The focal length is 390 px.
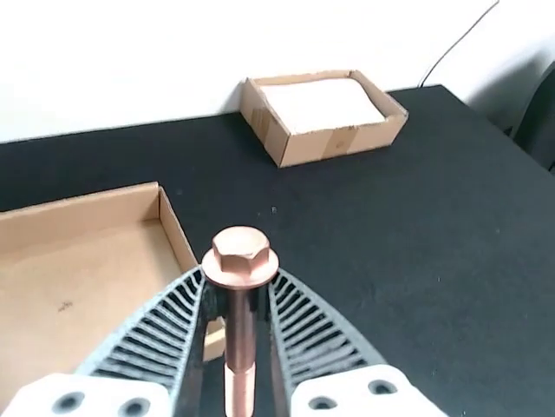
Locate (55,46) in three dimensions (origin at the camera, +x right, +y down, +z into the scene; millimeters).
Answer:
(-198, -143, 349)

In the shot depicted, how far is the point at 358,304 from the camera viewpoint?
35.5cm

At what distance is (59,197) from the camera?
0.37 m

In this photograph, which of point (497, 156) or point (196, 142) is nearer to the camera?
point (196, 142)

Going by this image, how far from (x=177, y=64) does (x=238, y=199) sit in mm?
159

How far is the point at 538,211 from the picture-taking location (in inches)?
19.72

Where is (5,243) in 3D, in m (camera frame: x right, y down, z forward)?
(-0.211, 0.028, 0.303)

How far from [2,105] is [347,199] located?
13.93 inches

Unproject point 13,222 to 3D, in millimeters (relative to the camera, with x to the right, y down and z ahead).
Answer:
(-201, 12, 298)

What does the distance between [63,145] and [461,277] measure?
0.43m

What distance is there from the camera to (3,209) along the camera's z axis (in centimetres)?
34.9

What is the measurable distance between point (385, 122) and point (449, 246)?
0.17m

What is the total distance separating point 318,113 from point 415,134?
0.571 feet

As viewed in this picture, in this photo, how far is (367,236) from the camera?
0.41m

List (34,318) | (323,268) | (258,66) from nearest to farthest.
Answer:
(34,318)
(323,268)
(258,66)

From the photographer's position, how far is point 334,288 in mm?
361

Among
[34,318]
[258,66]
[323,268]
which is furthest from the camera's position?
[258,66]

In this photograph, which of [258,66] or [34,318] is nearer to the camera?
[34,318]

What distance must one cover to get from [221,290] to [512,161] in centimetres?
58.7

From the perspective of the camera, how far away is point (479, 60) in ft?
2.34

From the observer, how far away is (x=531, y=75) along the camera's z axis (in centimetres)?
86.3

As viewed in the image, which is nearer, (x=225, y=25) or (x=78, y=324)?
(x=78, y=324)

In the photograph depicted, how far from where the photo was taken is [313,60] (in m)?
0.52
